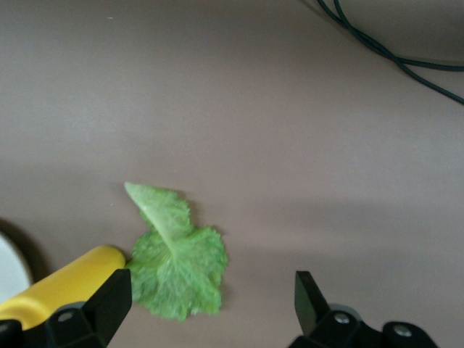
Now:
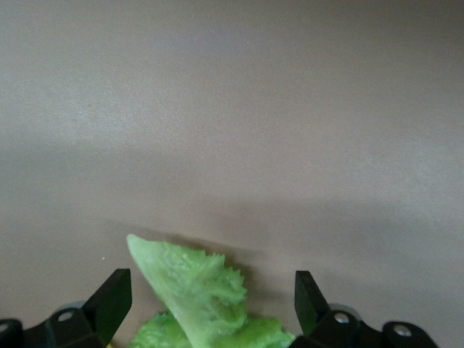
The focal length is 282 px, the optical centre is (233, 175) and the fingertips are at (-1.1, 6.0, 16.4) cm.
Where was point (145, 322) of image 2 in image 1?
[139, 237]
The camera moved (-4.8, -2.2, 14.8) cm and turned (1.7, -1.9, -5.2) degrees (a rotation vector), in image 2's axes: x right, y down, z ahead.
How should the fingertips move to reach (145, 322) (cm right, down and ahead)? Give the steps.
In image 1: (139, 237)
Lens distortion: small
Corrected for the turn = (139, 237) rotated by (-1.7, 1.9, 5.2) degrees = (143, 237)
Shift in y = 237 - 322 = -85 px
Pixels from centre = 237 - 175 = 62 px
Depth = (focal length * move down - pixels from centre * move ahead) / shift = (282 * (-2.2) - 62 * 14.8) / (-85) = (-620.4 - 917.6) / (-85) = -1538 / (-85) = 18.1 cm
Right of the camera ~ -5.7 cm
Down from the camera ~ 9.6 cm
Offset = (right, down, depth) - fingertips = (-5.7, 9.6, 18.1) - (-1.1, 6.0, 16.4) = (-4.6, 3.6, 1.7) cm
Between the fingers? no
